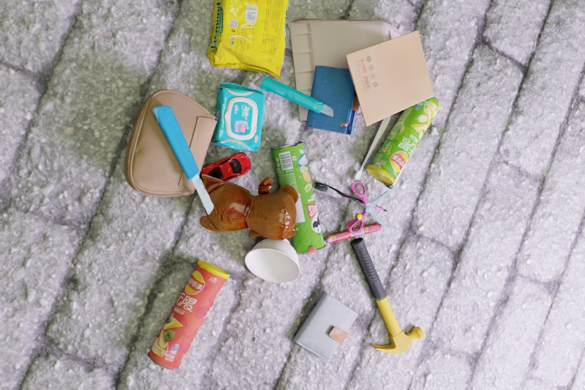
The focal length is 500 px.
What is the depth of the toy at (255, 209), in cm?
99.7
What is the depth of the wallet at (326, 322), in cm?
112.2
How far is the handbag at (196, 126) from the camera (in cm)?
96.2
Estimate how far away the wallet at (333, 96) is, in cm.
104.2
